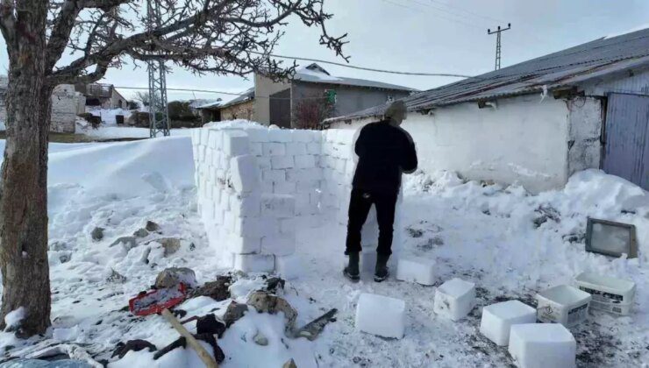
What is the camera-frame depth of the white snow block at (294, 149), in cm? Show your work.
Edges: (285, 148), (306, 148)
Real span across the view ~ 28.1 cm
Apparent span = 306 - 285 = 21 px
Focal length ~ 390 px
Distance from the camera = focal length * real span / apparent span = 390 * 28.1 / 21 = 521.9 cm
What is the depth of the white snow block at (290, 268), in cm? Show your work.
Edges: (275, 267), (302, 267)
Real span across the view ~ 25.3 cm
Apparent span = 302 - 275 = 27 px
Distance from the camera = focal length * real span / apparent span = 390 * 25.3 / 27 = 365.4 cm
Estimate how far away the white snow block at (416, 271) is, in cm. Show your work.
Edges: (396, 271), (436, 278)
Real span across the view ~ 37.9 cm
Apparent span = sqrt((436 - 396)**2 + (278 - 271)**2) = 41 px
Distance from the camera = focal length * real span / apparent span = 390 * 37.9 / 41 = 360.5 cm
